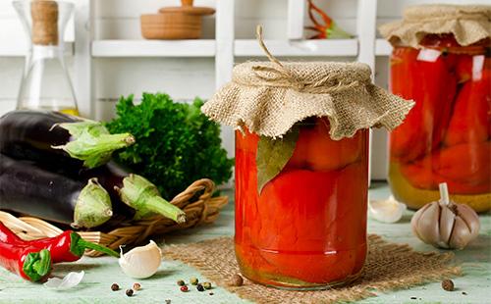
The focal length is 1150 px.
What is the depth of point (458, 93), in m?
1.044
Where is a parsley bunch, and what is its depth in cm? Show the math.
Location: (170, 142)
Opposite edges: (116, 111), (230, 177)
Apparent span = sqrt((230 - 116)**2 + (177 - 111)**2) = 132 px
Real span ~ 11.9 cm
Distance = focal length * real span / apparent span = 1150 * 11.9 / 132 = 103.7 cm
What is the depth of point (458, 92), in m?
1.044
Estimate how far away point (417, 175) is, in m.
1.075
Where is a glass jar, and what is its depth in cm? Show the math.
Location: (303, 212)
Opposite edges: (284, 286), (327, 120)
Apparent span = sqrt((327 - 284)**2 + (286 - 120)**2) = 171 px
Real span ~ 12.3 cm
Distance = focal length * real span / apparent span = 1150 * 12.3 / 171 = 82.7 cm
